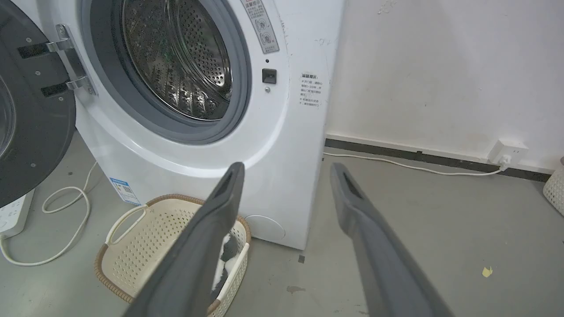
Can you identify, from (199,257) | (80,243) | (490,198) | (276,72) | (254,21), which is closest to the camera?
(199,257)

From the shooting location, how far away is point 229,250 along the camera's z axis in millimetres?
517

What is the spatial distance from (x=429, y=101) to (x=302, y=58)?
2.293 feet

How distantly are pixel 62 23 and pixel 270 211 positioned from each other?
1.824 ft

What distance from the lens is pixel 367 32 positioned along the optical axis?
27.52 inches

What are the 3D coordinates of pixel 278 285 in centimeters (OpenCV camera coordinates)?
(-1.0, 31.9, 54.0)

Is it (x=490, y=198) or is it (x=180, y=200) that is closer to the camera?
(x=180, y=200)

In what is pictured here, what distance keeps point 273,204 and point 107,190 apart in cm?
68.4

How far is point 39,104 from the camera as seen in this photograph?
38.6 centimetres

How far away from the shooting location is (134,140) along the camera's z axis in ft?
1.70

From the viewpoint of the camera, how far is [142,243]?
1.782 ft

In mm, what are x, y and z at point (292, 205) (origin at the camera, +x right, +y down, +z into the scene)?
(23, 102, 473)

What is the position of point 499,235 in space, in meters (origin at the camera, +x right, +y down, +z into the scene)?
(0.675, 0.239, 0.643)

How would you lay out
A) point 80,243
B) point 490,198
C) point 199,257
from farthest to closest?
point 490,198
point 80,243
point 199,257

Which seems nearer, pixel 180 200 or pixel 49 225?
pixel 180 200

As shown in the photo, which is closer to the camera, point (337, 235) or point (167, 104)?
point (167, 104)

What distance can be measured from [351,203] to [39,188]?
117.1 cm

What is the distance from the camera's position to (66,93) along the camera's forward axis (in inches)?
16.17

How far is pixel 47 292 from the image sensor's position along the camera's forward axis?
20.06 inches

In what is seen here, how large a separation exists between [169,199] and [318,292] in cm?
44.7

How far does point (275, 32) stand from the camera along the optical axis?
29.3 cm

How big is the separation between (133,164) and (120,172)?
79 millimetres

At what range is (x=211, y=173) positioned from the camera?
0.49m
